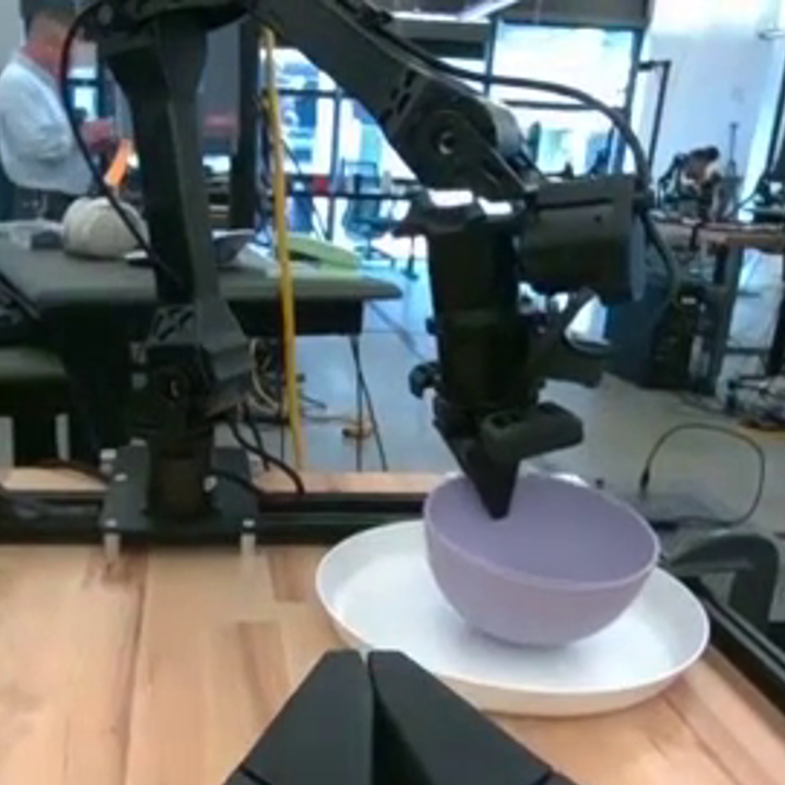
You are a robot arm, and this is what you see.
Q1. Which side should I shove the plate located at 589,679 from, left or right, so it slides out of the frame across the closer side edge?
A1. left

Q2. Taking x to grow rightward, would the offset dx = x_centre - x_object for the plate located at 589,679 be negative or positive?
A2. negative

